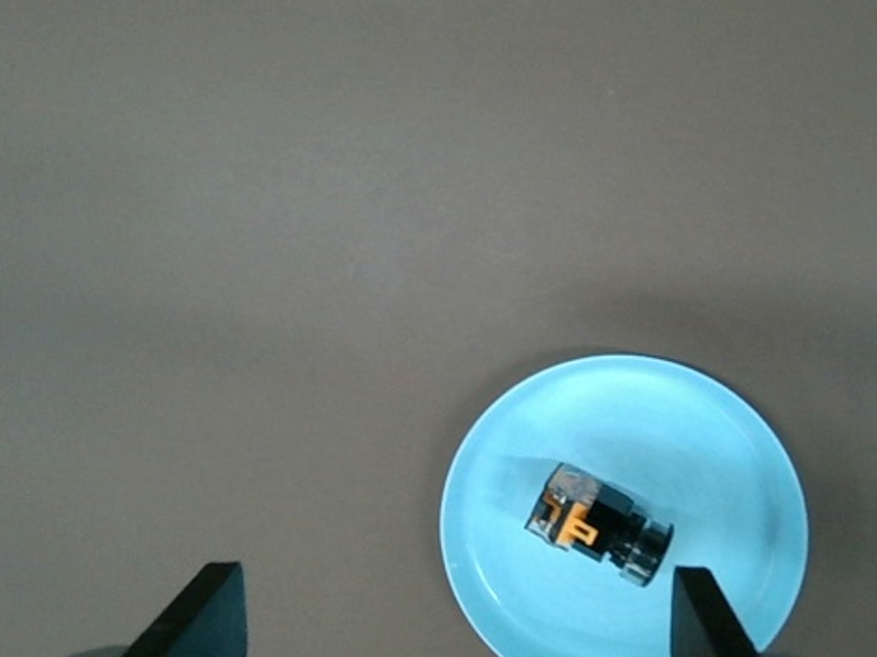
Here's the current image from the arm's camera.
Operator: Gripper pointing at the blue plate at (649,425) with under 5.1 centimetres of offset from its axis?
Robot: No.
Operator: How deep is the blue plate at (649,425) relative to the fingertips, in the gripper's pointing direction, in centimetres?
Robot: Roughly 21.3 centimetres ahead of the tips.
